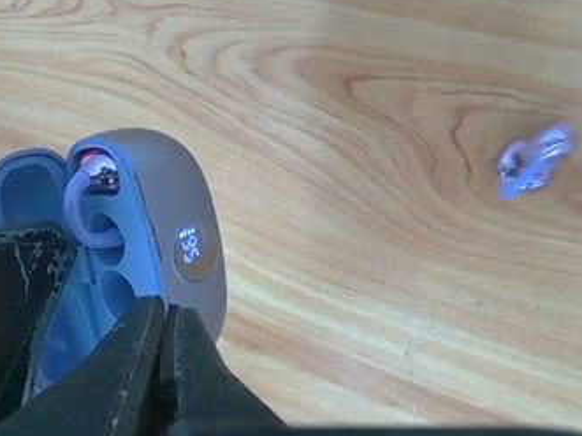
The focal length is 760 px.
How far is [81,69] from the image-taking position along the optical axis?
0.323m

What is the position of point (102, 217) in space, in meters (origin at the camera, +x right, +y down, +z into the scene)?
(-0.044, 0.000, 0.174)

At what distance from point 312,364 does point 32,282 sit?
0.535 ft

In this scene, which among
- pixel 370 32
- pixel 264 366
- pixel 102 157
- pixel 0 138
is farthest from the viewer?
pixel 0 138

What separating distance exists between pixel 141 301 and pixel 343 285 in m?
0.163

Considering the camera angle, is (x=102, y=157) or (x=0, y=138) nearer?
(x=102, y=157)

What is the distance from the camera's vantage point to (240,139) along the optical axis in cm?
29.9

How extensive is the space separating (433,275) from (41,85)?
0.192m

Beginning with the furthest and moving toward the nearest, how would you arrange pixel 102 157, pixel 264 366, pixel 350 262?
pixel 264 366, pixel 350 262, pixel 102 157

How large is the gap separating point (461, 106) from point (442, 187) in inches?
1.12

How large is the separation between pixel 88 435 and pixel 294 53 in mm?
222

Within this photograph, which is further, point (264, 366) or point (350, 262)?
point (264, 366)

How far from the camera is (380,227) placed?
0.931 ft

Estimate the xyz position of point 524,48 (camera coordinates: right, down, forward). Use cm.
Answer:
(7.3, -5.4, 25.0)

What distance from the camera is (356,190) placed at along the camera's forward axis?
0.284 meters

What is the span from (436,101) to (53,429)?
21.0 centimetres

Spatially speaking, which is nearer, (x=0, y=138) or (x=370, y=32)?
(x=370, y=32)

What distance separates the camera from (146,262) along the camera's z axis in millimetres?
173

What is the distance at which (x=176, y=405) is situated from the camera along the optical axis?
9.0 cm

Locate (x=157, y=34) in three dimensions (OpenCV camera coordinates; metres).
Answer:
(-0.055, -0.075, 0.304)

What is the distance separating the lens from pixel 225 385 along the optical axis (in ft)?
0.316

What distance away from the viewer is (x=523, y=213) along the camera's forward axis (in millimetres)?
262

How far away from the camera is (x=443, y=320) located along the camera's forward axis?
0.282 m
